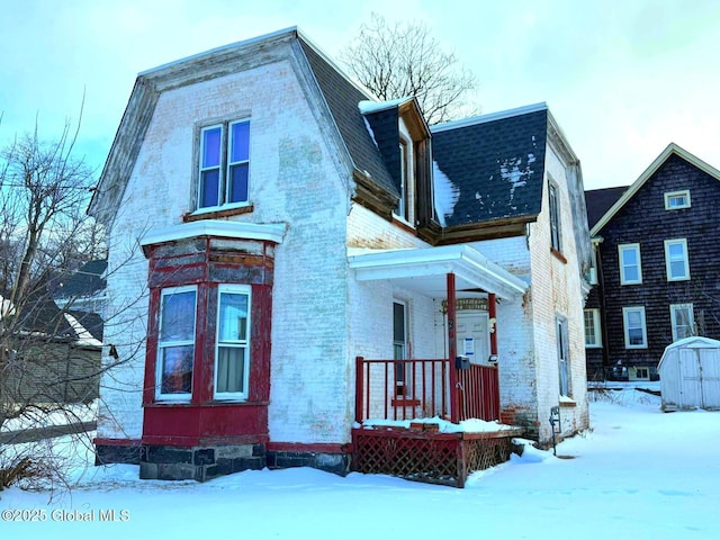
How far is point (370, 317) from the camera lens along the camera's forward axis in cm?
1034

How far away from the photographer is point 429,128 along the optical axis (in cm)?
1407

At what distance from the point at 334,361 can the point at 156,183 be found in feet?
16.0

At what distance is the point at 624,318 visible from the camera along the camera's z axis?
1108 inches

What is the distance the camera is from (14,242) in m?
7.18

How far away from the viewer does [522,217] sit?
12039 millimetres

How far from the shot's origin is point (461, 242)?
12.9m

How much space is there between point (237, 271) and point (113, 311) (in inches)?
121

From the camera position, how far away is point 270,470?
380 inches

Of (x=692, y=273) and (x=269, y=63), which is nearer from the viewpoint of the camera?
(x=269, y=63)

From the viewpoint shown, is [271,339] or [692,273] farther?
[692,273]

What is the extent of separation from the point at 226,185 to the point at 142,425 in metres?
4.14

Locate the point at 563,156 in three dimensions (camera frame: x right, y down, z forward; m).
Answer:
(4.78, -2.66, 15.67)

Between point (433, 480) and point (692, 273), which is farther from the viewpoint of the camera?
point (692, 273)

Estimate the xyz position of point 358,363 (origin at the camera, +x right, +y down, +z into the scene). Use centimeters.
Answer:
(-2, 138, 975)

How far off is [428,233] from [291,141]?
3.33m

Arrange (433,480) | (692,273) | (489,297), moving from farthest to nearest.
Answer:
(692,273), (489,297), (433,480)

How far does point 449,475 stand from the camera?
29.0ft

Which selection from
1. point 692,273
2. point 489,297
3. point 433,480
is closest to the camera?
point 433,480

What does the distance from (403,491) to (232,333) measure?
344cm

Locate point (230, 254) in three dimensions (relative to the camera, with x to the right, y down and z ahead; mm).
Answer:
(-1921, -225, 9844)

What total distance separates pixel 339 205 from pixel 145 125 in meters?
4.55

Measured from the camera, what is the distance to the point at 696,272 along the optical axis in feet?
87.0
